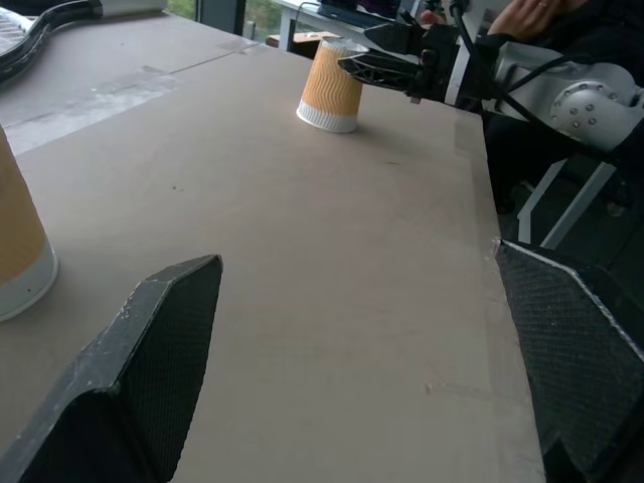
Okay, the surface at 513,408 versus the surface at 115,119: which one's closer to the camera?
A. the surface at 513,408
B. the surface at 115,119
Answer: A
Is the surface at 135,448 further away from the camera than the surface at 430,469?
A. No
B. Yes
Answer: A
Along the viewing direction, how far away is the surface at 394,406?
A. 40 centimetres
B. 18 centimetres
Answer: B
